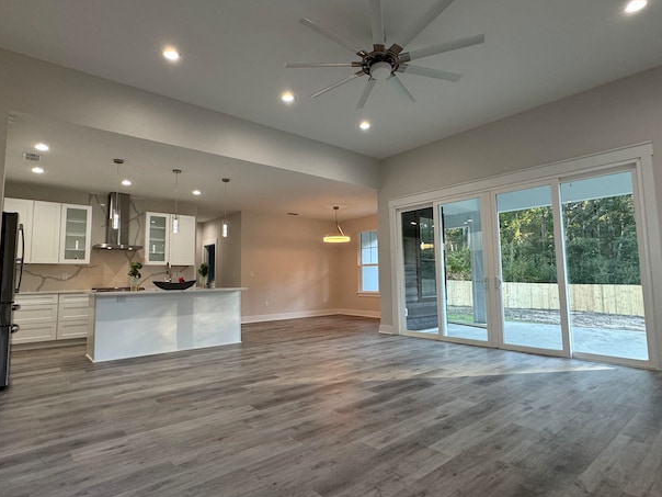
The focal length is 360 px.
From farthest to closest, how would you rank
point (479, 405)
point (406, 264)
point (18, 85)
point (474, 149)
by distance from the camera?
1. point (406, 264)
2. point (474, 149)
3. point (18, 85)
4. point (479, 405)

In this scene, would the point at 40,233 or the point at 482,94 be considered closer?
the point at 482,94

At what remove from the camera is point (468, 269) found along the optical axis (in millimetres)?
5615

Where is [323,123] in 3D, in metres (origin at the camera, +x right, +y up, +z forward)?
(-0.10, 1.81, 5.20)

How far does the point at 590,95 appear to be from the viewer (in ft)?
14.4

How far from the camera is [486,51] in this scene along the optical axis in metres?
3.58

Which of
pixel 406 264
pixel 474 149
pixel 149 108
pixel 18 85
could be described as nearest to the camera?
pixel 18 85

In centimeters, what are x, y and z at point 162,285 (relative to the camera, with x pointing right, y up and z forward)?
(-246, -54, 527)

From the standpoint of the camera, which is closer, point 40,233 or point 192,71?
point 192,71

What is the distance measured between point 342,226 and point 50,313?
23.3 ft

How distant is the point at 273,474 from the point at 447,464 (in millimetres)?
963

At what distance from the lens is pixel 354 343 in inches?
223

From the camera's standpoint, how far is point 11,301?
11.8 ft

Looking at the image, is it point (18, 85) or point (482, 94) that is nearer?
point (18, 85)

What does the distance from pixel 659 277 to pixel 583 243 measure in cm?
82

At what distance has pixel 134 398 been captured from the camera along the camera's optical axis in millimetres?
3199

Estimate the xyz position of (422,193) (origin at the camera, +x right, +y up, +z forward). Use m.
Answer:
(1.58, 0.95, 6.22)

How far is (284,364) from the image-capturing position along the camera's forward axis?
437cm

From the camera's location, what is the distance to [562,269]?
4596 mm

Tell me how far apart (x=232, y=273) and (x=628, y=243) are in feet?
25.3

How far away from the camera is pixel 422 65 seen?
3856 millimetres

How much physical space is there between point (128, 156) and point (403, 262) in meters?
4.67

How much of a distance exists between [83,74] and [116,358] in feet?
11.3
